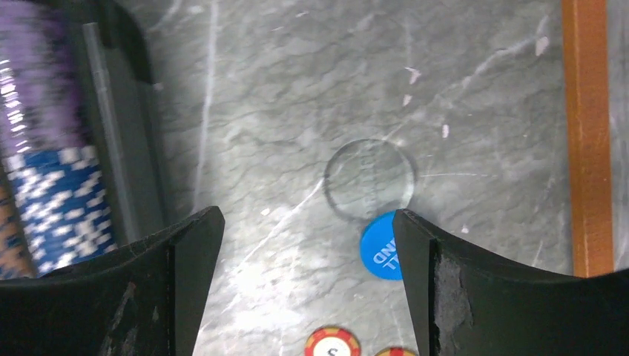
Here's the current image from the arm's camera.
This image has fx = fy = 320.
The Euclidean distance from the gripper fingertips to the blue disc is 8 cm.
